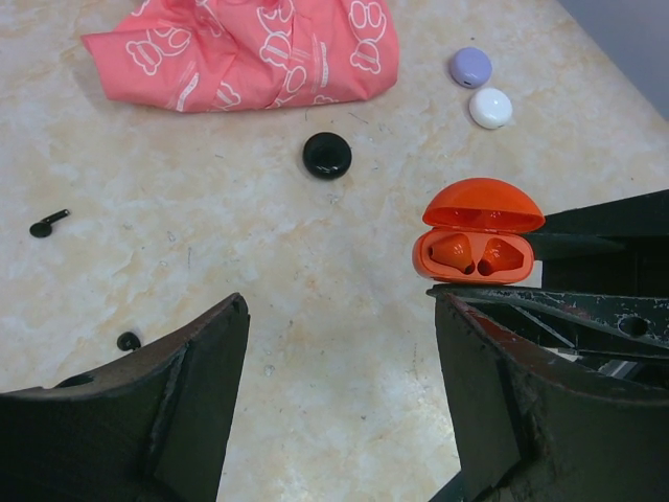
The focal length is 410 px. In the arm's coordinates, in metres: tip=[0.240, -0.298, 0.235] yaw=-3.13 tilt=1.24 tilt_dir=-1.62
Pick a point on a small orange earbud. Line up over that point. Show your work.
Small orange earbud: pixel (452, 251)
Where the gripper would land: (300, 364)
Error right in the image: about 0.045 m
Error up in the image: about 0.024 m
Image right, in the arm's axes = (cos(yaw), sin(yaw)) = (cos(-3.13), sin(-3.13)) = (-1.000, -0.012)
Image up, in the arm's axes = (-sin(yaw), cos(yaw)) = (0.012, -1.000)
Move = error right * image right + error up * image up = 0.045 * (-1.000, -0.012) + 0.024 * (0.012, -1.000) = (-0.045, -0.025) m
Goal = tip + move = (0.240, -0.298) + (-0.045, -0.025) = (0.195, -0.323) m
Distance to move = sqrt((-0.045)^2 + (-0.025)^2) = 0.051 m
Lined up to begin with (within 0.02 m)? 0.051 >= 0.02, so no
